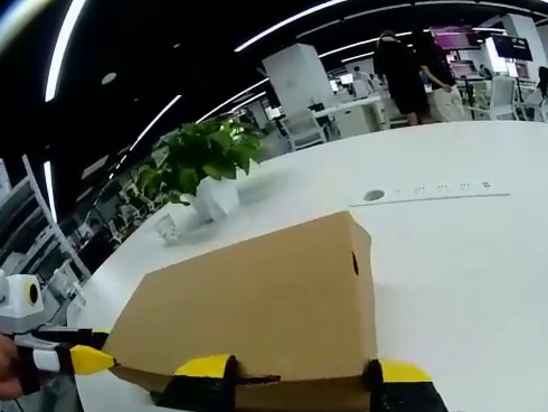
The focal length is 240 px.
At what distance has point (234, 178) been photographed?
2.164 ft

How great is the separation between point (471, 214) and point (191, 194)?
557 millimetres

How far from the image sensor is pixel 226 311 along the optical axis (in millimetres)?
146

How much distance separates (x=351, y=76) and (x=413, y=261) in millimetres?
6135

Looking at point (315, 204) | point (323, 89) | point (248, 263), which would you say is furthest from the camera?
point (323, 89)

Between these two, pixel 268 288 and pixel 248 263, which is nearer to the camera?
pixel 268 288

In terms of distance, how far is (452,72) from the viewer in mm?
1735

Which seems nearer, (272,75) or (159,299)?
(159,299)

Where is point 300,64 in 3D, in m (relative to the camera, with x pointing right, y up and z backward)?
(0.480, 3.249, -4.662)

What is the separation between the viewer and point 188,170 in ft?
1.806

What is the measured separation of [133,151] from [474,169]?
22.615 ft

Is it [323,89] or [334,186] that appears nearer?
[334,186]

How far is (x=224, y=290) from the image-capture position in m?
0.168

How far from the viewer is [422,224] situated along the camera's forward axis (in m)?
0.280

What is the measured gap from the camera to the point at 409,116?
2.218 meters

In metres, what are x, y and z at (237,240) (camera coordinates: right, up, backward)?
(-0.078, -0.071, -0.498)

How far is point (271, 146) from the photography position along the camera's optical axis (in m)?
4.895

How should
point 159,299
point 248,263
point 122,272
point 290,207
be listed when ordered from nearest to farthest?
point 248,263 → point 159,299 → point 290,207 → point 122,272

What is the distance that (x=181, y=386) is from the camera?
6.8 cm

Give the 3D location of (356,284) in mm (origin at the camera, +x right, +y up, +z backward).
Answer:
(45, -43, -120)

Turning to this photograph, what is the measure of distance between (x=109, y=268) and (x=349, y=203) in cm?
116.2

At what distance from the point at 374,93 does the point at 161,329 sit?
550.4 cm

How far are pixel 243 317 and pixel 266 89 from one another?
613.0cm
